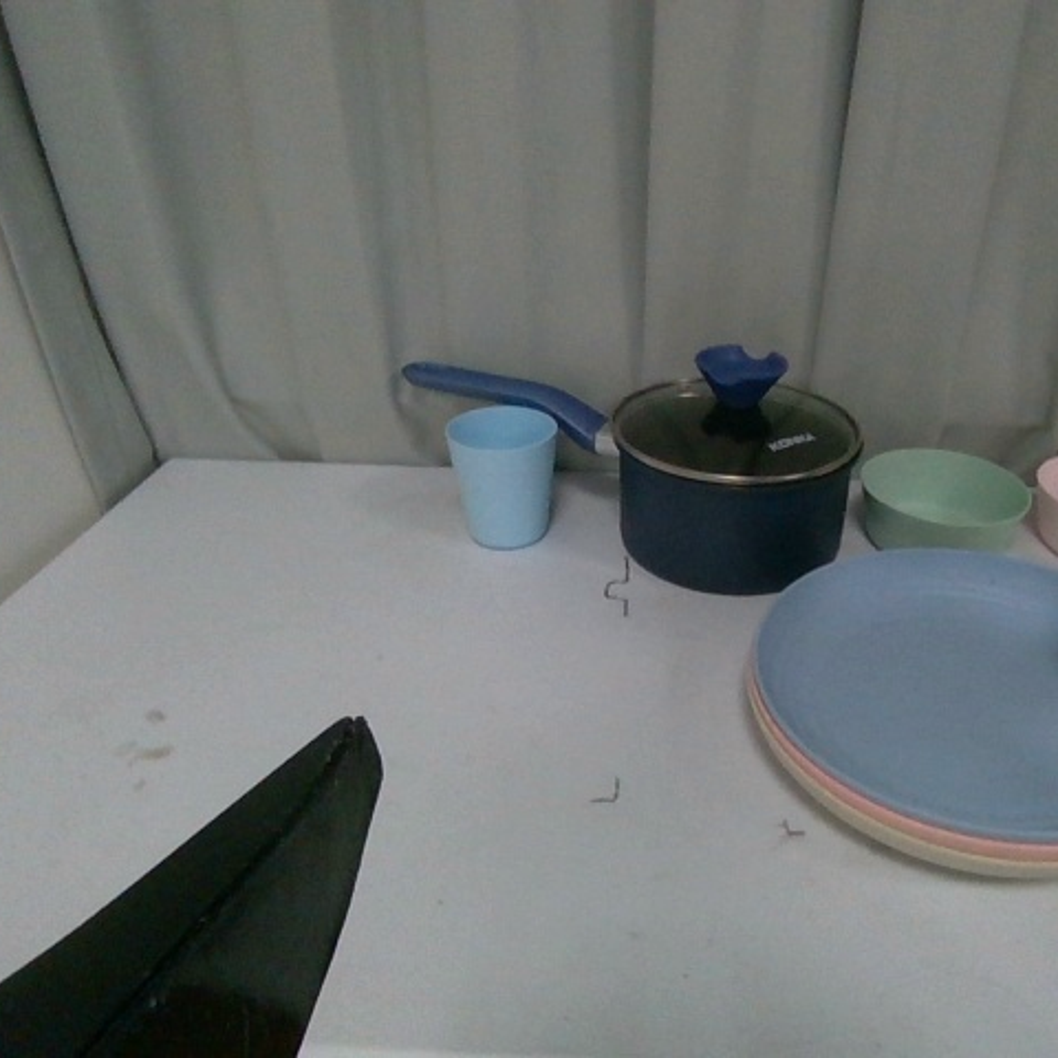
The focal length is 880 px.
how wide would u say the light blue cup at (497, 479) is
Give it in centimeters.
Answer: 6.3 centimeters
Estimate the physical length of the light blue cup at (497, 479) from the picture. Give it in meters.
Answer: 0.102 meters
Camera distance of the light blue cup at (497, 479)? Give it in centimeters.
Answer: 58.9 centimeters
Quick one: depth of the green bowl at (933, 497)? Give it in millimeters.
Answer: 677 millimeters
